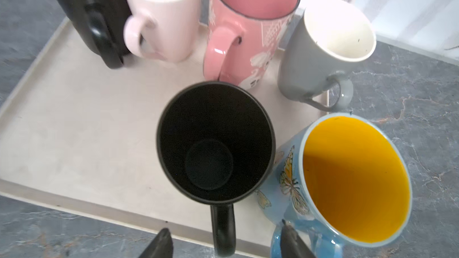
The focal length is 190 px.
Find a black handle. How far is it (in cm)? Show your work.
Pixel: (222, 217)
Opposite edges: (221, 205), (226, 256)
Size in the image = sqrt((226 - 221)^2 + (256 - 205)^2) = 51 px
Physical size: about 3.7 cm
Depth = focal length * physical size / size in the image = 190 * 3.7 / 51 = 13.8 cm
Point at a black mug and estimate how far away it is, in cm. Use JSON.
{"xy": [215, 136], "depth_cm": 22.6}
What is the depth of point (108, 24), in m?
0.20
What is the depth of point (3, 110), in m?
0.21
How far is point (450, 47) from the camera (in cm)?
39.5
